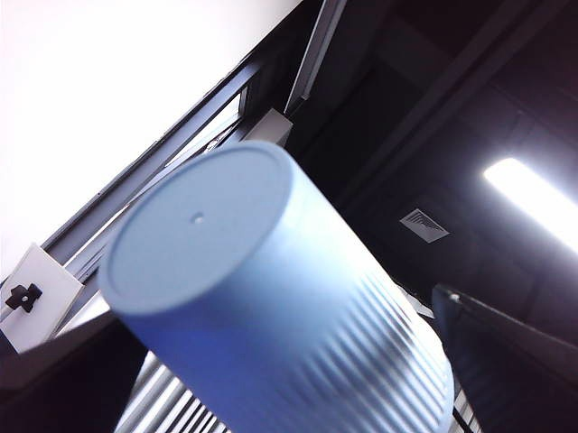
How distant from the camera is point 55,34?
89.2 cm

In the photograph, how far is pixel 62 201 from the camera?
4.377 ft

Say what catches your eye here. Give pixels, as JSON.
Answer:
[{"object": "ceiling light", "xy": [533, 194]}, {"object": "vent", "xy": [423, 225]}]

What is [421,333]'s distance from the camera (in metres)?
0.113

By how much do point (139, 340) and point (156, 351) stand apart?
1.2 centimetres

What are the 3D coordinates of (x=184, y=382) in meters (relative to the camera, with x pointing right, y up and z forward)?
(-0.028, -0.042, 0.103)

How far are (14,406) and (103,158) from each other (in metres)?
1.465

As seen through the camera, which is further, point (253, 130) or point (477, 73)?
point (253, 130)

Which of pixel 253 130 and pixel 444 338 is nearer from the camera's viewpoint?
pixel 444 338

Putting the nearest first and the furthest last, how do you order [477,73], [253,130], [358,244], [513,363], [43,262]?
[513,363] → [358,244] → [43,262] → [477,73] → [253,130]

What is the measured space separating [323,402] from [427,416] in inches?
1.14

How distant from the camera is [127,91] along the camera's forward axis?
127.1cm

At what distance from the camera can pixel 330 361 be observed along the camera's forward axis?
0.094m

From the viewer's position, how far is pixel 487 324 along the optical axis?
0.098 m

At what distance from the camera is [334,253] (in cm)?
9.6

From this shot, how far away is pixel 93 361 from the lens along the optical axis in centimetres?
8.8

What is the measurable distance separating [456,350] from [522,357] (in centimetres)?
2.2

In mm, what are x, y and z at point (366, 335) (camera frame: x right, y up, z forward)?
(17, -28, 97)
